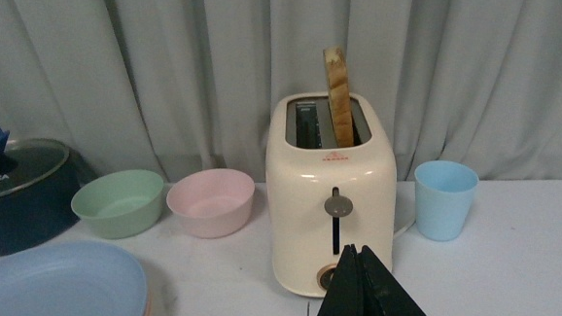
Operator: Getting the toaster to the light blue cup means moving it which way on screen, right or left?
Robot: right
Operator: Keeping the toaster where it is, which way must the blue plate near (72, 298) be moved to reach it, right or left?
Robot: right
Operator: Against the blue plate near (72, 298), is the light blue cup down or up in the picture?
Robot: up
Operator: Image-space vertical direction needed to move the blue plate near (72, 298) onto the toaster: up or down?
Robot: up
Operator: Is the light blue cup too wide for the jaws at an opening of 6 in? Return a boolean.
Robot: false
